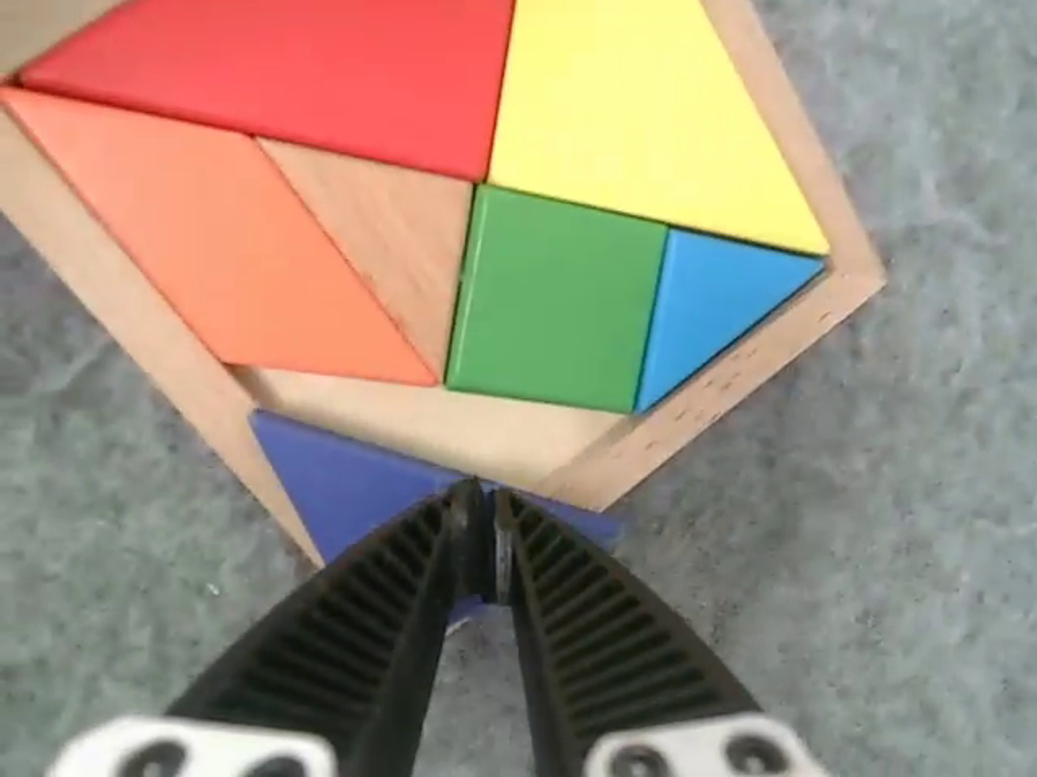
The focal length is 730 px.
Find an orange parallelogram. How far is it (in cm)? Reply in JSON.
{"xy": [213, 227], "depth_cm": 11.4}
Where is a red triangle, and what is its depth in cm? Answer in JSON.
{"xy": [310, 73], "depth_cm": 11.5}
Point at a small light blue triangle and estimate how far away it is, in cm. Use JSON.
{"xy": [715, 308], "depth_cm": 13.7}
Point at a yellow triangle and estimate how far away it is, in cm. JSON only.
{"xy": [632, 130], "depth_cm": 13.0}
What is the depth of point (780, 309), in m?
0.144
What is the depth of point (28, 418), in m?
0.116
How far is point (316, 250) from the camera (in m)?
0.118
